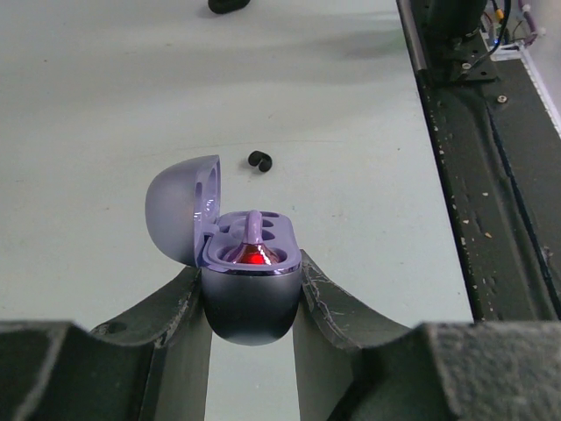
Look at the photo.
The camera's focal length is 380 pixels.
The point at (90, 23) and the purple charging case located at (249, 299) sit about sixty-six centimetres from each other.
The point at (102, 304) and the black rail located at (499, 202) sit about thirty-eight centimetres from each other.
The point at (436, 88) and the point at (344, 259) sit about twenty-five centimetres from each other.
The point at (476, 149) and the point at (394, 86) sit about twelve centimetres from each other.
Looking at the purple charging case located at (249, 299) and the point at (476, 149), what sits nearer the lens is the purple charging case located at (249, 299).
The black rail located at (499, 202) appears at a camera distance of thirty-six centimetres.
From the camera, the point at (394, 86) is more distant than the point at (344, 259) by eleven centimetres.
